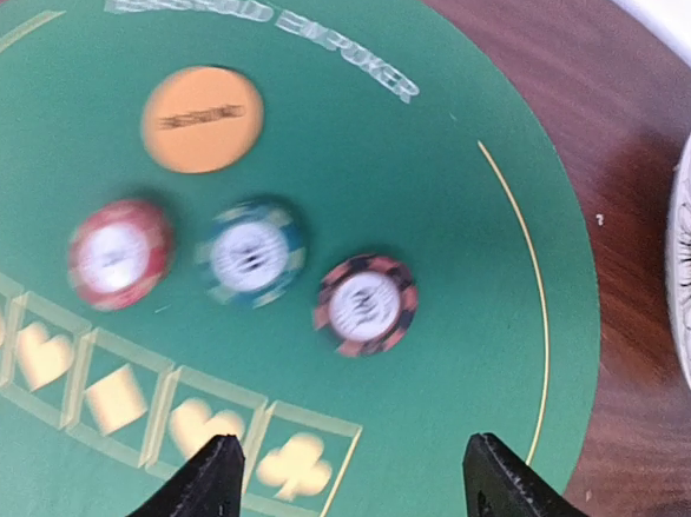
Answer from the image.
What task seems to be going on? Probably picking up or arranging poker chips
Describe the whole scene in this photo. A green mat with a rounded edge and printed card suit symbols lies on a brown wood-look surface. Three poker chips with white centres and a plain orange disc with dark lettering rest on it. Two black gripper fingers show at the bottom, and part of a white object is at the right edge.
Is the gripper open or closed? The gripper is open, with its two black fingers apart.
What's the camera depth reading for the green chip at pixel column 250, row 252? Round it. Tell me briefly. I'd say 0.16 metres.
Looking at this photo, what's the depth of the orange disc at pixel column 202, row 117? Round it. Tell me briefly. That's 0.16 metres.
Quick one: the red chip at pixel column 120, row 252 nearer the lens than the point at column 668, row 450? Yes or no? yes
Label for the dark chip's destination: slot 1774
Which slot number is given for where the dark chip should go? Slot 1774
